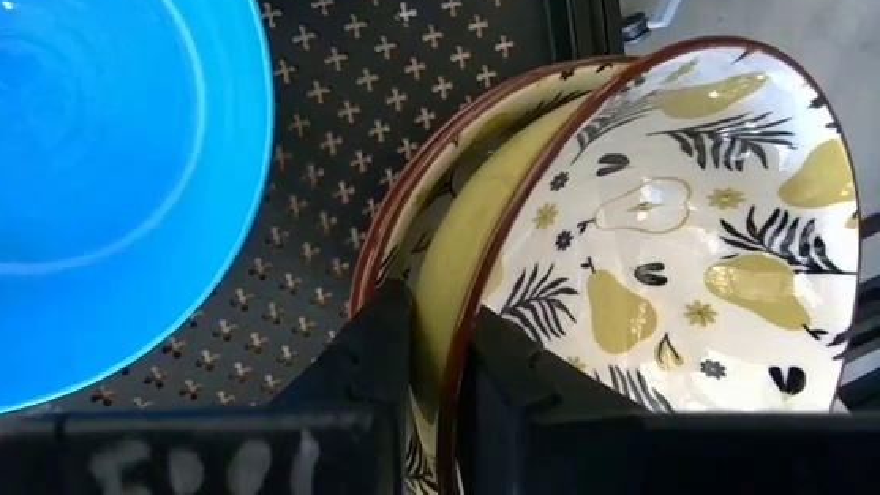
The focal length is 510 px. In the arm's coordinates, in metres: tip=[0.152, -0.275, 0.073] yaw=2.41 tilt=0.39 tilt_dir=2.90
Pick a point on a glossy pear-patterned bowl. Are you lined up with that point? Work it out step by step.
Glossy pear-patterned bowl: pixel (691, 226)
Spot straight below the gripper: (344, 243)
Gap right in the picture: about 0.076 m
Gap up in the picture: about 0.012 m
Picture right, in the arm's axes = (cos(yaw), sin(yaw)) = (cos(2.41), sin(2.41)) = (-0.744, 0.668)
Picture up, in the arm's axes = (-sin(yaw), cos(yaw)) = (-0.668, -0.744)
Move = gap right * picture right + gap up * picture up = 0.076 * (-0.744, 0.668) + 0.012 * (-0.668, -0.744) = (-0.065, 0.042) m
Target = tip + move = (0.152, -0.275) + (-0.065, 0.042) = (0.087, -0.233) m
Length of the move = sqrt((-0.065)^2 + 0.042^2) = 0.077 m
Lined up (within 0.02 m)? 0.077 >= 0.02, so no
